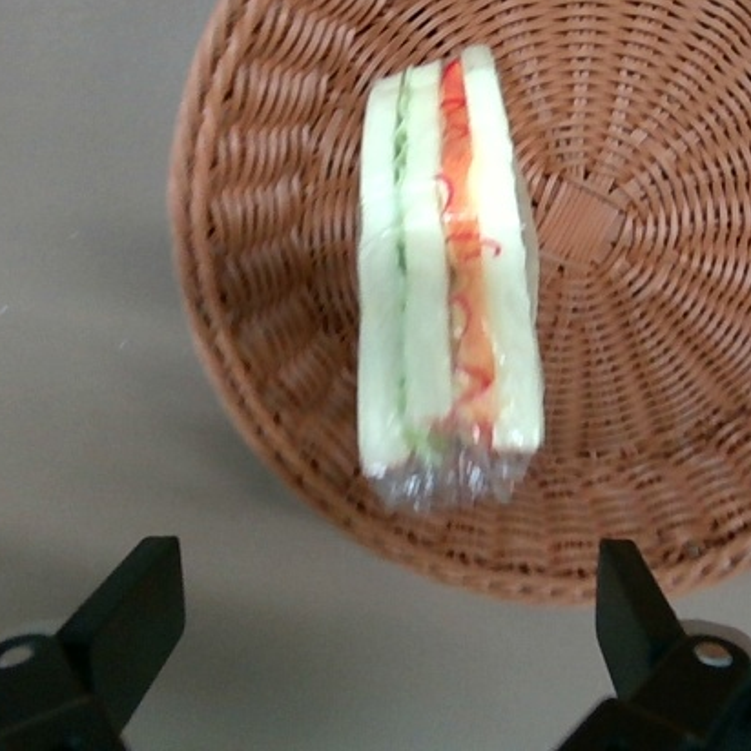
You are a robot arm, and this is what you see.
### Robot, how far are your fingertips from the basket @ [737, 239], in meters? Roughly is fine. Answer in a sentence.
Distance from the claw tips to the basket @ [737, 239] is estimated at 0.19 m.

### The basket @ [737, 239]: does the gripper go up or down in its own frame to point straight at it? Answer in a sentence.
To aim directly at the basket @ [737, 239], the end effector must shift, in its own frame, up.

